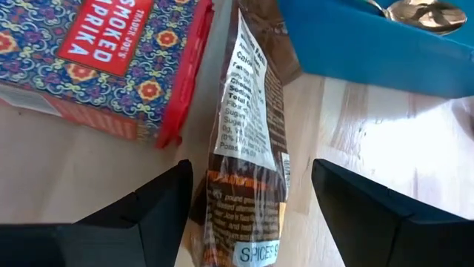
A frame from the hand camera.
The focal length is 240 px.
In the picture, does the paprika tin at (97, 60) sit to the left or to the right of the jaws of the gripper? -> left
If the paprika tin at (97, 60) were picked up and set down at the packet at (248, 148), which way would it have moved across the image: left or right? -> right
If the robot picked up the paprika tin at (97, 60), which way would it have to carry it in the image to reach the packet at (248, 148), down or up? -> down
